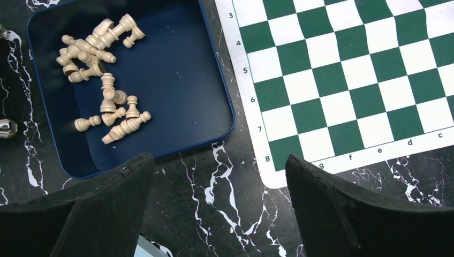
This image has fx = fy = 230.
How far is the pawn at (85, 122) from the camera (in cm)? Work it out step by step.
True size ≈ 3.1 cm
Opposite edges: (75, 127), (100, 117)
Size in the image = sqrt((100 - 75)^2 + (127 - 117)^2) = 27 px
Depth = focal length * true size / size in the image = 230 * 3.1 / 27 = 26.4 cm
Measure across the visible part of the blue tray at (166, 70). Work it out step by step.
True size ≈ 19.4 cm
Opposite edges: (43, 99), (214, 53)
Size in the image = sqrt((214 - 43)^2 + (99 - 53)^2) = 177 px
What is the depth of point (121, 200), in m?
0.101
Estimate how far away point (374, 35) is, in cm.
28.3
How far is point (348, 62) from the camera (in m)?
0.282
